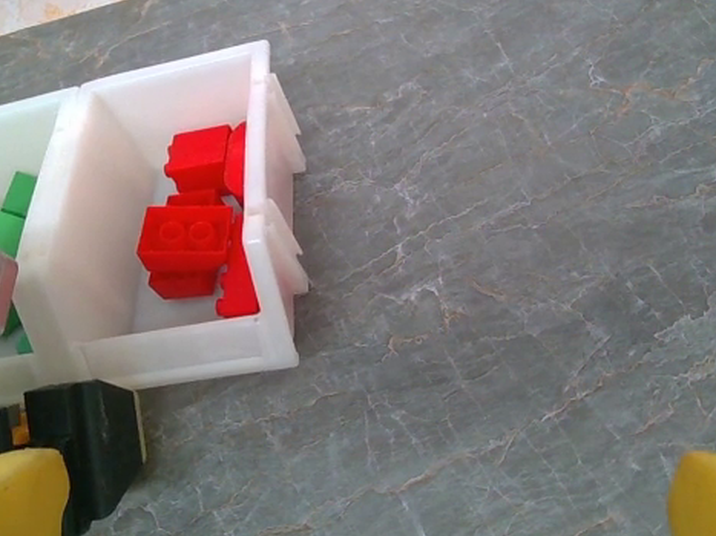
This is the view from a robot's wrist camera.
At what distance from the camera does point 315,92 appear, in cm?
42.8

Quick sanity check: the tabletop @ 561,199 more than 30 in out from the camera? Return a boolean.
False

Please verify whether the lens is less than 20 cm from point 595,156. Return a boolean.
False

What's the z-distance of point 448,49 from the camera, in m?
0.418

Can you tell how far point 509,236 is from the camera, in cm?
32.9

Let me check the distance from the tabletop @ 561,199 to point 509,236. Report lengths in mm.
37

